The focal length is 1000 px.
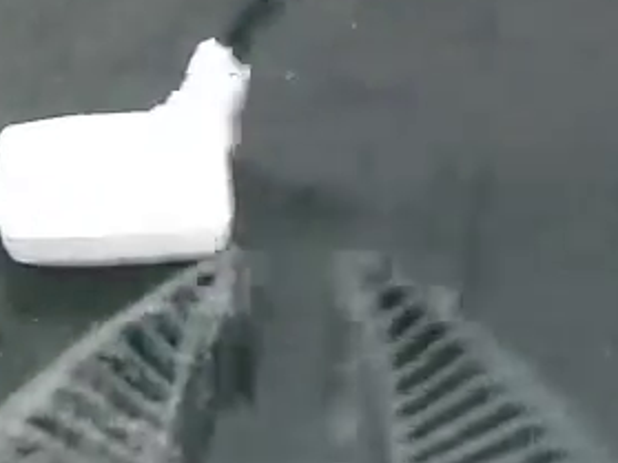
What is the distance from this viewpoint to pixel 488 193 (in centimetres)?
24.6

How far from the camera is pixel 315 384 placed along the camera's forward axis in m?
0.23

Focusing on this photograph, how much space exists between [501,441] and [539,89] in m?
0.18

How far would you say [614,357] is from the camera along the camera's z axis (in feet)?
0.75

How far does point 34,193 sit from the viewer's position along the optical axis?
223mm

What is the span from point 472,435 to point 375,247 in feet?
0.47

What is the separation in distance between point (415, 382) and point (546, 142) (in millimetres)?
159

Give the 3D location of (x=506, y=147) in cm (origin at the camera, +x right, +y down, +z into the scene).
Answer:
(5.0, -2.1, 25.2)

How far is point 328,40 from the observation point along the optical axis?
26.3cm

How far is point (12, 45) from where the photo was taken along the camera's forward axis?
0.26 m

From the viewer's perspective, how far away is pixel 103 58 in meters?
0.26

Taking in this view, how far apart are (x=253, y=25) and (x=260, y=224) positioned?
0.06 metres

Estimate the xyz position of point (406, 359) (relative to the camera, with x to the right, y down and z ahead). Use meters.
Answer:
(0.011, 0.014, 0.110)

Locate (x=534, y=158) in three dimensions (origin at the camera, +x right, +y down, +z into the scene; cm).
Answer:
(5.7, -1.8, 25.0)

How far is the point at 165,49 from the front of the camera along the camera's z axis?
0.26 metres

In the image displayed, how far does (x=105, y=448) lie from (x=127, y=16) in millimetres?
186

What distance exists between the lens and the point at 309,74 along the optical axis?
259mm
